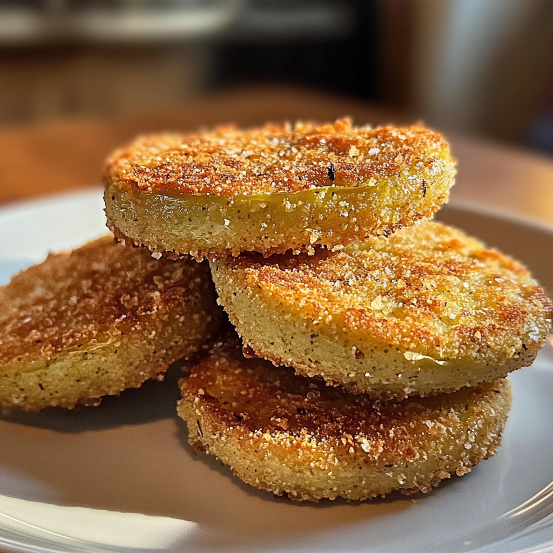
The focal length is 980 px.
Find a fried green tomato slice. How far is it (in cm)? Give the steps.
Location: (273, 186)
Opposite edges: (107, 200), (453, 173)
Size in pixels = √((453 - 107)² + (200 - 173)²) = 347 px
True size ≈ 7.4 cm
Distance = focal length × true size / size in pixels = 980 × 7.4 / 347 = 20.9 cm
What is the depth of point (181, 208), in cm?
20.5
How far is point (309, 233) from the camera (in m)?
0.21
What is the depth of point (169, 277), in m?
0.23
